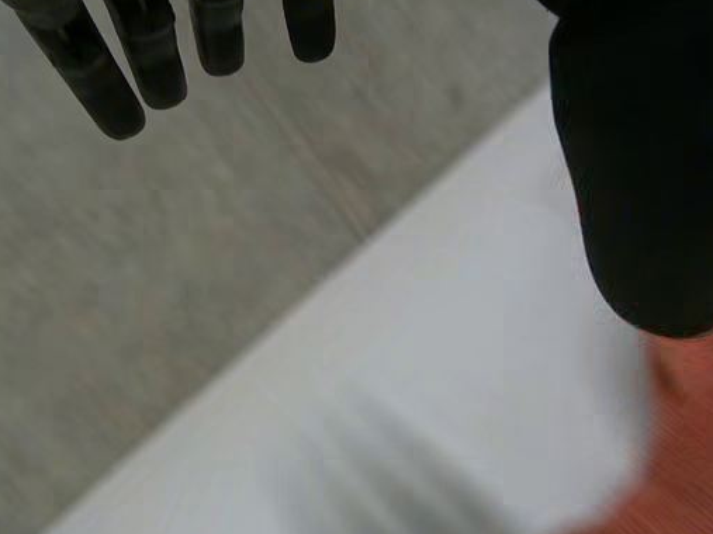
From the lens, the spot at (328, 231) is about 26 in away.
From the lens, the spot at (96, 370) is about 23 in away.
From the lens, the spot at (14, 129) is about 20 in away.
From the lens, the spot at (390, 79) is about 27 in away.
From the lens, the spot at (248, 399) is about 22 in away.
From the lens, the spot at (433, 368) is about 18 in away.
